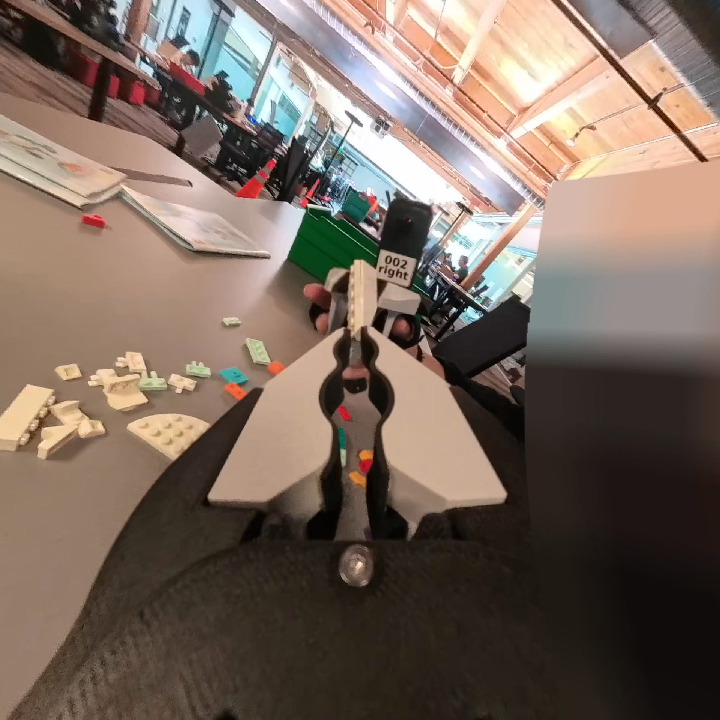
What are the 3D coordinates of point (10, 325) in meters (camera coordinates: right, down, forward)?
(-0.200, -0.020, 0.173)

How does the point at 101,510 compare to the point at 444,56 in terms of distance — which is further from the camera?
the point at 444,56

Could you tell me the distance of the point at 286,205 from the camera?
1.091 m

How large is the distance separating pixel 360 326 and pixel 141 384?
0.147m

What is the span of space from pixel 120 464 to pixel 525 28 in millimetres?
5554

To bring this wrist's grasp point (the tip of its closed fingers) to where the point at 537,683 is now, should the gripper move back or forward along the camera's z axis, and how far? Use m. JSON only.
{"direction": "back", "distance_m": 0.113}

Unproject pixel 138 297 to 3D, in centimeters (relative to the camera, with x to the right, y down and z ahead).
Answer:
(-18.6, -5.2, 25.3)

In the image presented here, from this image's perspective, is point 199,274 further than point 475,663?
Yes

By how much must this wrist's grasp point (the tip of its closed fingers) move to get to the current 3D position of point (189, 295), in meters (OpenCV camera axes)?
(-0.170, -0.049, 0.148)

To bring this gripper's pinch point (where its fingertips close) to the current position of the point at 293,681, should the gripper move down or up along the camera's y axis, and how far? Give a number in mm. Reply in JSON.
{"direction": "down", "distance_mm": 57}

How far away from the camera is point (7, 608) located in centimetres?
10.1

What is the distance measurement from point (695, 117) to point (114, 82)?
6.899 meters

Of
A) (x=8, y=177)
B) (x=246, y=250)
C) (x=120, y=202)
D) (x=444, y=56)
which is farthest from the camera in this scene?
(x=444, y=56)

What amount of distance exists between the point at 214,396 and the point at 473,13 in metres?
5.954

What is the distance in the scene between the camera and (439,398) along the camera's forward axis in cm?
9.1

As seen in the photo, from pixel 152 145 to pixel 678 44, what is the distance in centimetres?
282.4

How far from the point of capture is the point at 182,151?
404.5cm

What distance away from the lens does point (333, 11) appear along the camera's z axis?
4492 mm

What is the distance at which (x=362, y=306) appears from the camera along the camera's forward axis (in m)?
0.154

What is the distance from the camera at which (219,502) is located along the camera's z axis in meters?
0.064

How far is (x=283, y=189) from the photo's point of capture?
6.554 feet

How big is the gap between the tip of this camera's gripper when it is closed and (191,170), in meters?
0.741

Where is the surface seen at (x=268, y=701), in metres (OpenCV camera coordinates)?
(-0.011, 0.043, 0.038)

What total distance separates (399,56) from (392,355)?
6.689 meters

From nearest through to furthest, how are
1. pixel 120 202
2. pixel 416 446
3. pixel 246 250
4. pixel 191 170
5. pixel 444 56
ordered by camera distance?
pixel 416 446 → pixel 120 202 → pixel 246 250 → pixel 191 170 → pixel 444 56

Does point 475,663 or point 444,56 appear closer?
point 475,663

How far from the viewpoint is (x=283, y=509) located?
0.209 feet
